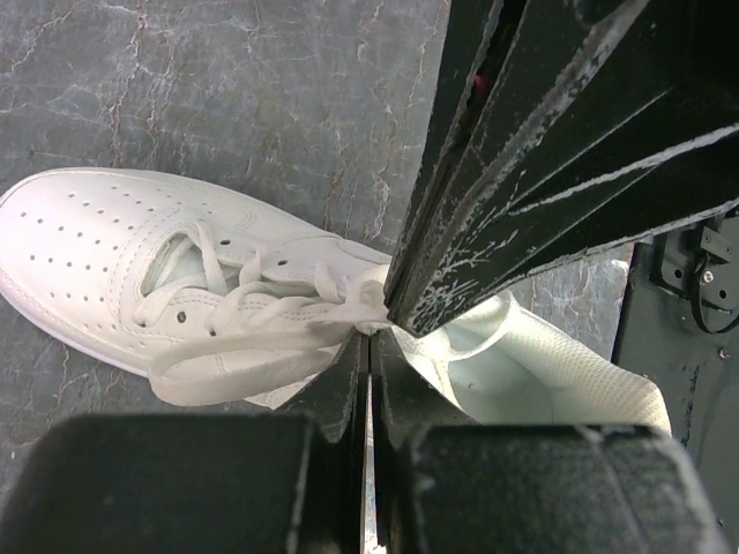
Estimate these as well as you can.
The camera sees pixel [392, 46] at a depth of 29.4 cm.
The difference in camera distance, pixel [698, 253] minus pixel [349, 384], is 22.3 cm.
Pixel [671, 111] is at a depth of 7.4 cm.
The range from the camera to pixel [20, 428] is 20.9 cm.
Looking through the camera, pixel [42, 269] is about 17.3 cm away.
